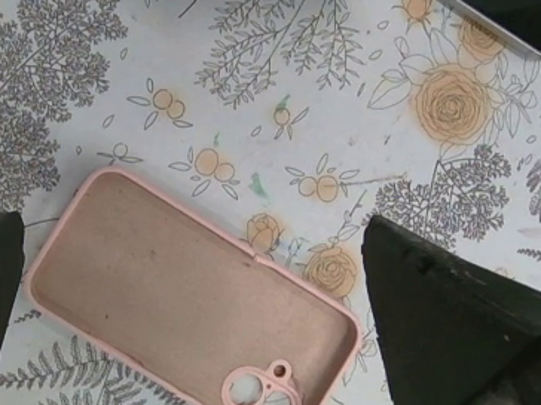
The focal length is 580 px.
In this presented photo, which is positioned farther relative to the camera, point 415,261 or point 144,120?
point 144,120

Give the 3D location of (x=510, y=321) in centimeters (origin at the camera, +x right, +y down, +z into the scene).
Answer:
(3.3, 1.6, 8.7)

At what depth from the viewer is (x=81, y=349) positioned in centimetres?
27.1

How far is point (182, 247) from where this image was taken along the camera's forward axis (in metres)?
0.274

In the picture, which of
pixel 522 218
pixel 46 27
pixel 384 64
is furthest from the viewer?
pixel 522 218

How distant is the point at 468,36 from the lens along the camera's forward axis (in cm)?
30.3

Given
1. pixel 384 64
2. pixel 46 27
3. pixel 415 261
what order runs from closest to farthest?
pixel 415 261 < pixel 46 27 < pixel 384 64

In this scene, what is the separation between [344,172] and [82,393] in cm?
16.5

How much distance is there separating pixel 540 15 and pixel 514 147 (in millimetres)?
67

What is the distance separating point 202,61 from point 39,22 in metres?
0.079

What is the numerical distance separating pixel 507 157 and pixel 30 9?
249 millimetres

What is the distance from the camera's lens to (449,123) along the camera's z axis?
304mm

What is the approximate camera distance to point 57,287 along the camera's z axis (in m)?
0.263

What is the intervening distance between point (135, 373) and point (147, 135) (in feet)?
0.372

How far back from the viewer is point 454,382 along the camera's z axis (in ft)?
0.338

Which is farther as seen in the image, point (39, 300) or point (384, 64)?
point (384, 64)

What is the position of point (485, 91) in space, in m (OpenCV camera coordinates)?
(0.109, -0.058, 0.307)

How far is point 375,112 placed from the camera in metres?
0.295

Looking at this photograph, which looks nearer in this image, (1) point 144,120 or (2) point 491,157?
(1) point 144,120

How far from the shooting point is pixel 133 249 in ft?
0.885

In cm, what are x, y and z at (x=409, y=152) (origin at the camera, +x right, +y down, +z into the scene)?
(6.9, -2.6, 30.0)

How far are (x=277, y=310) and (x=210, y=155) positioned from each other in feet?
0.268

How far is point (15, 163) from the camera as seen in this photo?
0.257 metres
